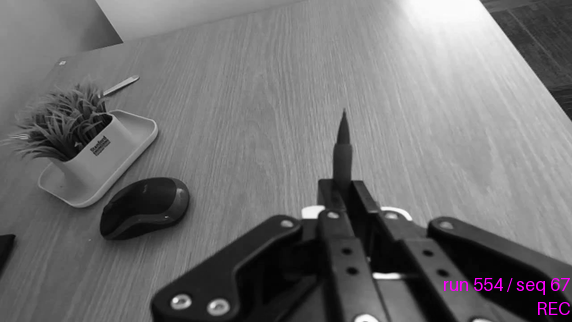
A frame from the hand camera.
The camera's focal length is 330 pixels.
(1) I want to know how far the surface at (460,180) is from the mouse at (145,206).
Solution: ~28.9cm
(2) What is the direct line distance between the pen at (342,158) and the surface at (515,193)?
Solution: Looks like 18.9cm.
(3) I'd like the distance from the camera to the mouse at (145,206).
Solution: Estimated at 31.8cm.
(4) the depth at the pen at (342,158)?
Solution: Looks like 15.6cm.
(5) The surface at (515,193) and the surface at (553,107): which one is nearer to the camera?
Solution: The surface at (515,193) is closest.
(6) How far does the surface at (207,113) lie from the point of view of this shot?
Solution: Looks like 41.7cm.
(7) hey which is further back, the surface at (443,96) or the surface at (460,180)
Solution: The surface at (443,96), I'd say.
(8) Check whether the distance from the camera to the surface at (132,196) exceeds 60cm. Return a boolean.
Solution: false
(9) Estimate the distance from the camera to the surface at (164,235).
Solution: It's 31.6cm away.
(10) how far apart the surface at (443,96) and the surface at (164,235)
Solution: Close to 31.6cm.
